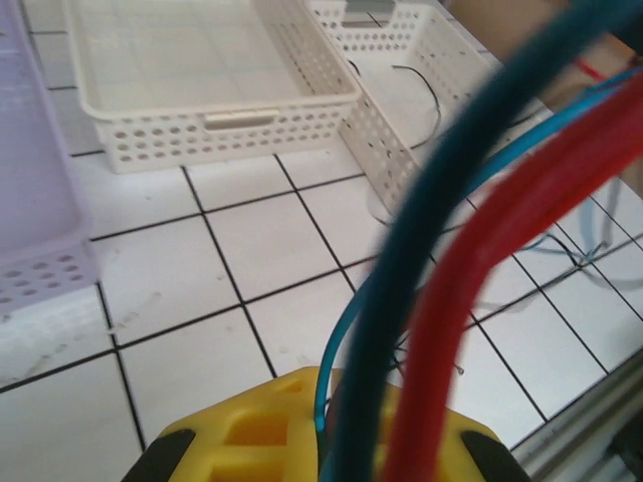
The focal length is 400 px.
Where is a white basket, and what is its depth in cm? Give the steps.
Position in the image: (216, 121)
Edge pixels: (79, 87), (342, 62)
Size in the image = sqrt((342 - 79)^2 + (87 - 62)^2) = 264 px
Actual size ≈ 25.2 cm
Distance from the camera = focal length * actual size / size in the image = 400 * 25.2 / 264 = 38.2 cm
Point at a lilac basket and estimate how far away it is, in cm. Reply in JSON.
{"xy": [30, 201], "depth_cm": 33.6}
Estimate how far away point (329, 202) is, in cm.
42.0
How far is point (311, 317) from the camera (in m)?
0.34
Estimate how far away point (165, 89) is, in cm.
44.9
